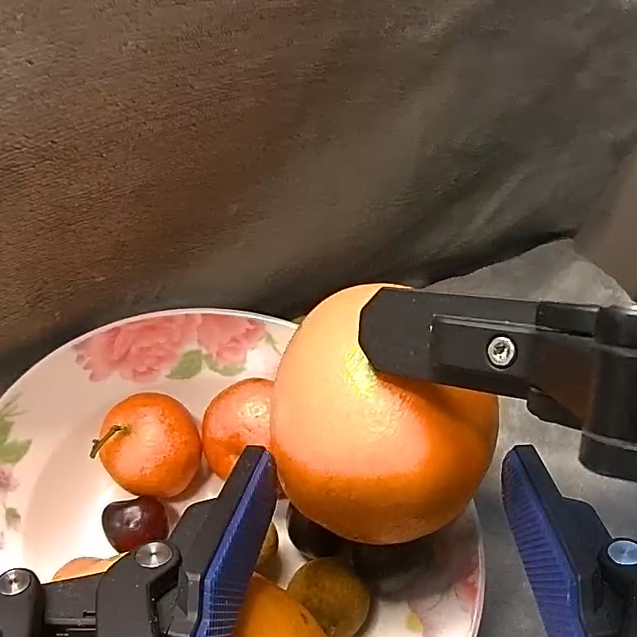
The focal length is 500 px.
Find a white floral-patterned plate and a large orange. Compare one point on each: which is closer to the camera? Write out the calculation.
White floral-patterned plate: pixel (29, 497), depth ≈ 13.2 cm
Large orange: pixel (379, 460), depth ≈ 10.6 cm
Depths: 10.6 < 13.2
Answer: large orange
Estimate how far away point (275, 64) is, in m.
0.14
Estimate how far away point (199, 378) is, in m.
0.18
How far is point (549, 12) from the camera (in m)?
0.18
